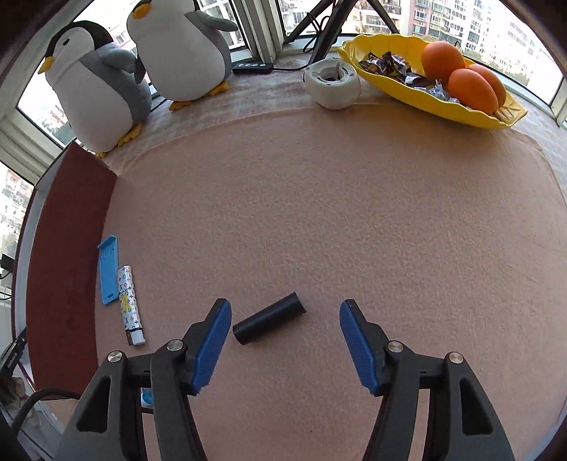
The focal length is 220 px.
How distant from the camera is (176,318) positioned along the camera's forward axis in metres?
0.167

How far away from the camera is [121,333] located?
172 mm

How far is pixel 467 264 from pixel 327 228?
129 millimetres

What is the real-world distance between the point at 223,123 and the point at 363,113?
16.6 centimetres

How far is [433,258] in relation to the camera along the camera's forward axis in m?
0.145

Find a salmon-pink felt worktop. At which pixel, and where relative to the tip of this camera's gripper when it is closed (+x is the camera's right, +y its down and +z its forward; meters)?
(319, 213), offset (0.027, -0.063, 0.044)

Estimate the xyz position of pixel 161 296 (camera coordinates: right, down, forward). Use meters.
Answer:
(-0.115, 0.047, 0.176)

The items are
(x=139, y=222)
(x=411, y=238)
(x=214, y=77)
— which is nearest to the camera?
(x=411, y=238)

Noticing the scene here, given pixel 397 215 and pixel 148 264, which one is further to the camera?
pixel 148 264

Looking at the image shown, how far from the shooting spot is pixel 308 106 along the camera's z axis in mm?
216

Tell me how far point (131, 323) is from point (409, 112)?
0.375 meters

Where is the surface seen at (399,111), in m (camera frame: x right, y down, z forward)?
(0.133, -0.156, 0.193)

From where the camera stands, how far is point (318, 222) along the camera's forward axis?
0.171 metres

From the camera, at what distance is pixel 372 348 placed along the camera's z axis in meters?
0.073

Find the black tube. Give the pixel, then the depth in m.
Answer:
(269, 323), 0.144 m

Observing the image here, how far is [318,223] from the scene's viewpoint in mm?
170

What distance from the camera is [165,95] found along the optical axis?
24.4cm

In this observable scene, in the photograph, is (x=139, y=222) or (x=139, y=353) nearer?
(x=139, y=353)
